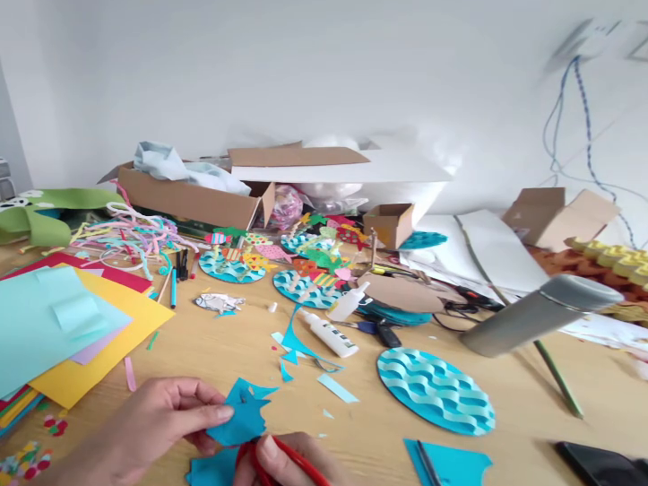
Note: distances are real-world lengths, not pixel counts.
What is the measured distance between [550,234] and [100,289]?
4.153 feet

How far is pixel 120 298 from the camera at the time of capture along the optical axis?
0.345 m

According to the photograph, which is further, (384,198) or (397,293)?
(384,198)

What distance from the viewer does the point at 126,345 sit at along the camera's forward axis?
0.291 metres

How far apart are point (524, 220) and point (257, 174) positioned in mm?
889

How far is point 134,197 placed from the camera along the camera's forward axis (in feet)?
1.746

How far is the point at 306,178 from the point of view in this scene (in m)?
0.727

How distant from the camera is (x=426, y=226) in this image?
1.150 metres

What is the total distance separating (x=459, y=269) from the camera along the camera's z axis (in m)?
0.930

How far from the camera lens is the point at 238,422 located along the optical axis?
20.9 cm

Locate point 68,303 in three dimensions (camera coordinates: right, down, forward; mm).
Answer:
(-349, 111, 294)

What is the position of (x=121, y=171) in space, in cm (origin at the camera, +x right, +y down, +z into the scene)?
(-40.6, -21.1, 50.1)

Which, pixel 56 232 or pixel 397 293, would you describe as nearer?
pixel 56 232

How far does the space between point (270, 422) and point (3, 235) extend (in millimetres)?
608

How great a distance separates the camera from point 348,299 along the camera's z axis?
1.702 ft

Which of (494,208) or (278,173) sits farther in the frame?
(494,208)

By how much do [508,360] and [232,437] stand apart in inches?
22.20

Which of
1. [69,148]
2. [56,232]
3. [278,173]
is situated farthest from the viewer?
[69,148]

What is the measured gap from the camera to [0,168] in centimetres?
45.9

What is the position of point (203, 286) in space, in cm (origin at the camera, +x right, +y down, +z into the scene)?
(-21.2, 10.5, 47.7)

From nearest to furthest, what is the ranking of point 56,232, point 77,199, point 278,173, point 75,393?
1. point 75,393
2. point 56,232
3. point 77,199
4. point 278,173

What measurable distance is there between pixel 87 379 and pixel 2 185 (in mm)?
702

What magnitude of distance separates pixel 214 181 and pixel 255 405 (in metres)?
0.520
